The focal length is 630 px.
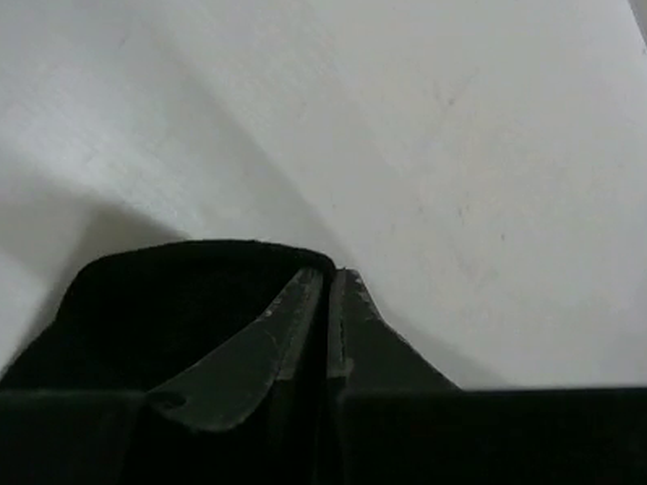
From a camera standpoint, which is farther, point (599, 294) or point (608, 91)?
point (599, 294)

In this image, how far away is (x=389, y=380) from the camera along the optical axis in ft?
0.265

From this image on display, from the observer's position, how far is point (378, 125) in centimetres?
28.9

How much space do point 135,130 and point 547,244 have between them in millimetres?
278

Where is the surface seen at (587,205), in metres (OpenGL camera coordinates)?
(0.181, 0.026, -0.424)

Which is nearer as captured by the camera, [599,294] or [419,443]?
[419,443]

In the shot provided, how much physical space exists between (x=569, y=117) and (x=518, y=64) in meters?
0.068

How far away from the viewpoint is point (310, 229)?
0.275 meters

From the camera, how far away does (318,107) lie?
266mm

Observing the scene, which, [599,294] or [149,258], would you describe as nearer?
[149,258]

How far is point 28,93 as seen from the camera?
195mm

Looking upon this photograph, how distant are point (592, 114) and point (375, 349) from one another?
1.229 feet

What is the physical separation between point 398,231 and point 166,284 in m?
0.128

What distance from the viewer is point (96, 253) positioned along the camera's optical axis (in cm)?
21.8

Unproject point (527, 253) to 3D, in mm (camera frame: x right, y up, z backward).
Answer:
(126, -7, -386)

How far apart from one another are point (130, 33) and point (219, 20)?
0.035 metres

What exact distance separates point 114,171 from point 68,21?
0.050 meters

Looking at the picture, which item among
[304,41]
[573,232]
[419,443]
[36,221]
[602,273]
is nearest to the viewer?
[419,443]

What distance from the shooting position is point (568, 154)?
1.308 ft

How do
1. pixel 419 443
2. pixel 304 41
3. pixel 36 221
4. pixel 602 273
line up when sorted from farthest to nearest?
pixel 602 273
pixel 304 41
pixel 36 221
pixel 419 443

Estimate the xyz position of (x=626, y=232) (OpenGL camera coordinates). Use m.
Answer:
(0.230, 0.007, -0.470)

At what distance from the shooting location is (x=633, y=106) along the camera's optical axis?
1.457 ft

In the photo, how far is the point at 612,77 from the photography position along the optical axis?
16.49 inches
